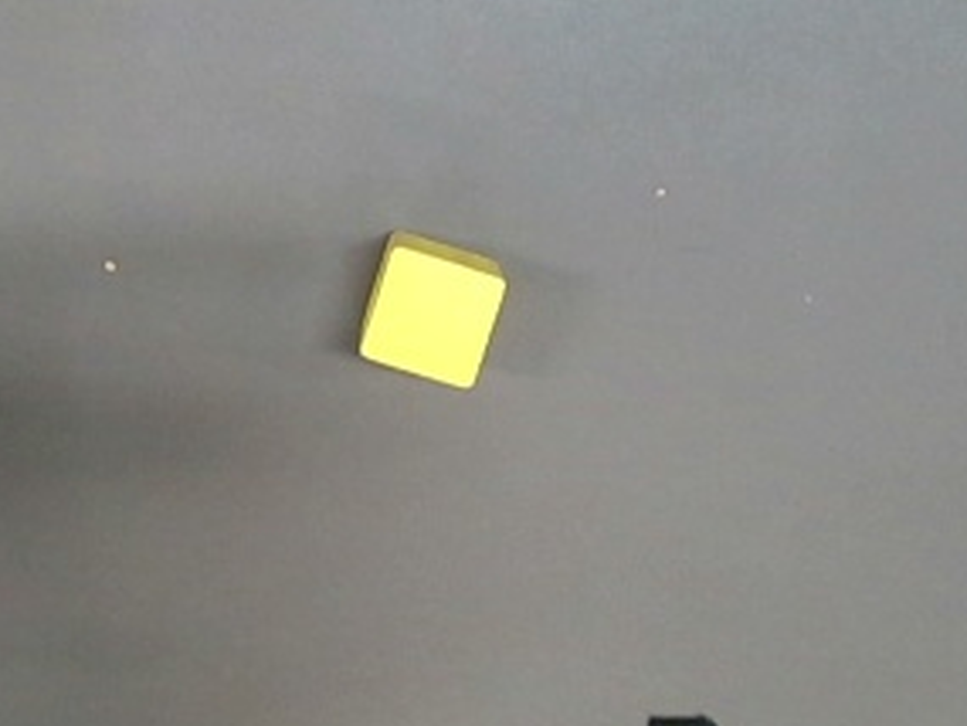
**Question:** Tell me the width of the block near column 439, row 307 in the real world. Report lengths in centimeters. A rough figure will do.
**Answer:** approximately 6cm

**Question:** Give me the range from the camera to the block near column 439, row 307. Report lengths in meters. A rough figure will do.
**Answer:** approximately 0.55m

